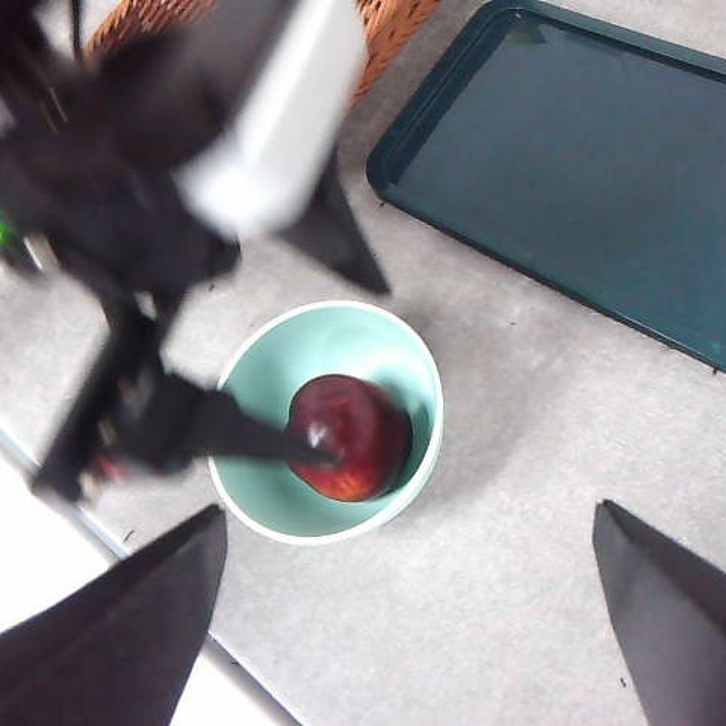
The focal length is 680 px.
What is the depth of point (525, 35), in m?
0.435
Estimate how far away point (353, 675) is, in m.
0.331
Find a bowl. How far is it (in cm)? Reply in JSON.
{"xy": [269, 522], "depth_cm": 30.3}
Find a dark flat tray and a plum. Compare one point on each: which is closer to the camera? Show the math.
Dark flat tray: at (640, 168), depth ≈ 38.0 cm
Plum: at (354, 439), depth ≈ 31.2 cm
Depths: 31.2 < 38.0
Closer: plum
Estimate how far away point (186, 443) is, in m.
0.261
